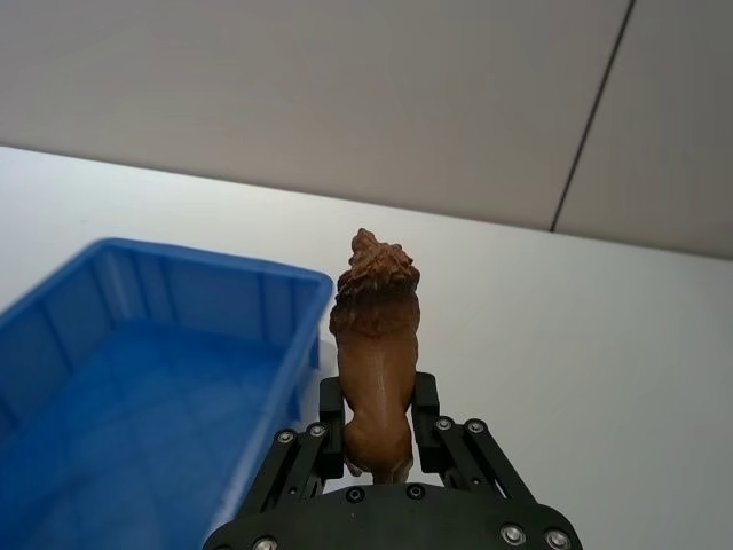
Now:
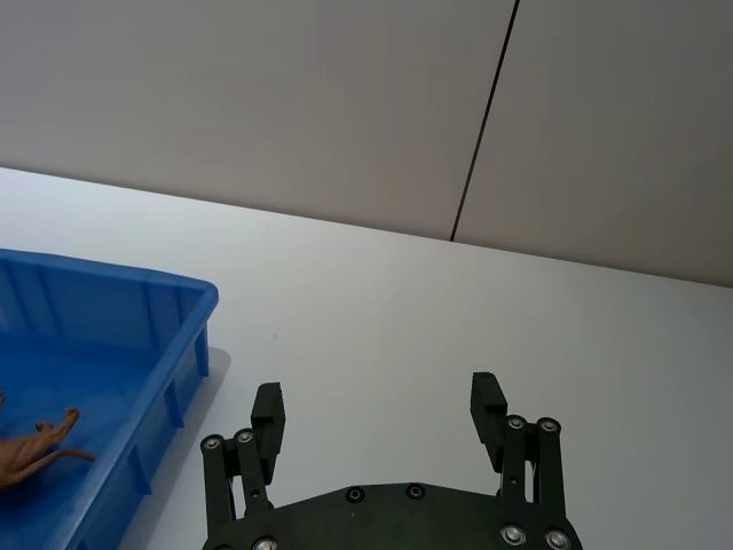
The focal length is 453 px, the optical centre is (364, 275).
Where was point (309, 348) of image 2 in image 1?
hidden
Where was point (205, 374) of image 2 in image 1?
[315, 366]
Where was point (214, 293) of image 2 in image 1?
[330, 285]
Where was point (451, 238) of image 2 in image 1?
[552, 229]
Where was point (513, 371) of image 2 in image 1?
[637, 375]
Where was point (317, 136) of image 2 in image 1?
[414, 124]
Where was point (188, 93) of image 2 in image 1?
[285, 84]
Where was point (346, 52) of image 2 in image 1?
[449, 34]
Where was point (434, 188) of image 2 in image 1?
[536, 176]
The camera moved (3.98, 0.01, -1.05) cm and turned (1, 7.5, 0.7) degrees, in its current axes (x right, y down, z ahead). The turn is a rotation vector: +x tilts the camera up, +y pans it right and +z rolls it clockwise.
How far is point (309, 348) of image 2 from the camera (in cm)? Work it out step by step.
Match in image 1: hidden, so can't triangulate
Estimated depth ≈ 37.3 cm
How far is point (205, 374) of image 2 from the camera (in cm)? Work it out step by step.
Match in image 1: (315, 366)
Lens distortion: small
With the camera's turn undone = (315, 366) rotated by (-1, -7.5, -0.7) degrees = (255, 377)
Shift in x = 255 − 205 = 50 px
Pixels from centre = 255 − 364 = -109 px
Depth = (focal length × move right − pixels from centre × move ahead) ÷ shift = (453 × 3.98 − (-109) × (-1.05)) ÷ 50 = (1802.94 − 114.45) ÷ 50 = 1688.49 ÷ 50 = 33.8 cm
